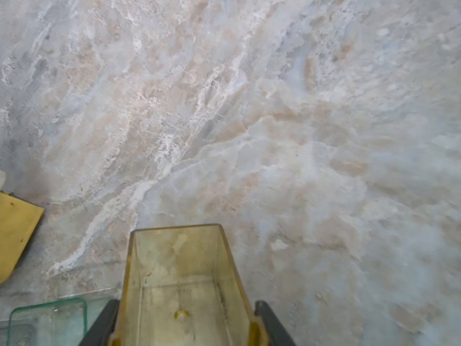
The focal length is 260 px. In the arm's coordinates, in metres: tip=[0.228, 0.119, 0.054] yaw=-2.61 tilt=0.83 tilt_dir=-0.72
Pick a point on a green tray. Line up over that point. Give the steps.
Green tray: at (46, 324)
Where the gripper would land: (221, 298)
Gap right in the image ≈ -0.113 m
Gap up in the image ≈ -0.019 m
Image right, in the arm's axes = (cos(yaw), sin(yaw)) = (cos(-2.61), sin(-2.61)) = (-0.862, -0.507)
Image up, in the arm's axes = (-sin(yaw), cos(yaw)) = (0.507, -0.862)
Move = gap right · image right + gap up · image up = -0.113 · (-0.862, -0.507) + (-0.019) · (0.507, -0.862) = (0.088, 0.074) m
New position = tip + move = (0.228, 0.119) + (0.088, 0.074) = (0.316, 0.193) m
Distance to move = √(0.088² + 0.074²) = 0.115 m
Already lined up (within 0.02 m)? 0.115 ≥ 0.02, so no
